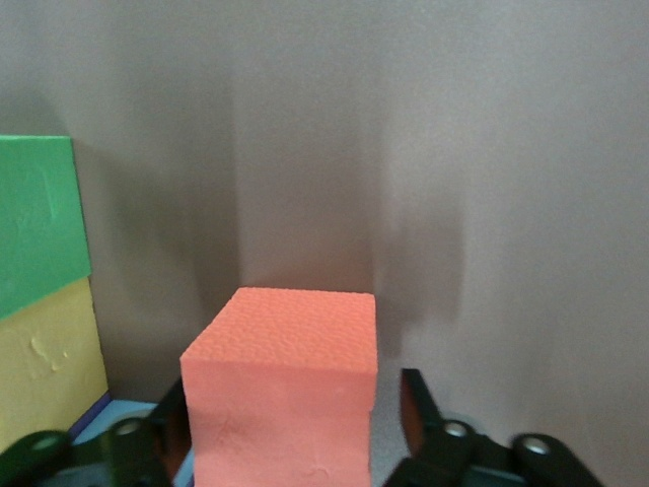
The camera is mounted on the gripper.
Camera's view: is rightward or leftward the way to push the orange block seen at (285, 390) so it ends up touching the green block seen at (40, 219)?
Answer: leftward
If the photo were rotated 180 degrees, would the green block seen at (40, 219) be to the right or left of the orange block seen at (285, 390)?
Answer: right
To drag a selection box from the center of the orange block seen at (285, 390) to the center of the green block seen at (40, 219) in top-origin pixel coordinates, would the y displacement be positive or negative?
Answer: negative
